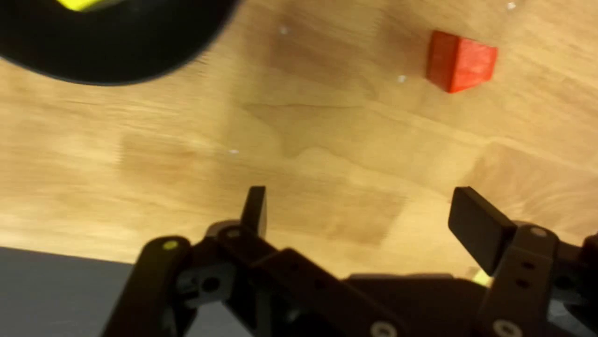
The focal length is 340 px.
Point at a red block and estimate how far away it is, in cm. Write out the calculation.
Position in the image: (461, 59)
Endpoints: (428, 57), (492, 74)
Span in the image = sqrt((492 - 428)^2 + (74 - 57)^2) = 66 px
True span: about 4.9 cm
Distance = focal length * true span / span in the image = 340 * 4.9 / 66 = 25.2 cm
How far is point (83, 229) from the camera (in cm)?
31.1
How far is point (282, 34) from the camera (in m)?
0.255
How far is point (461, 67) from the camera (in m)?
0.248
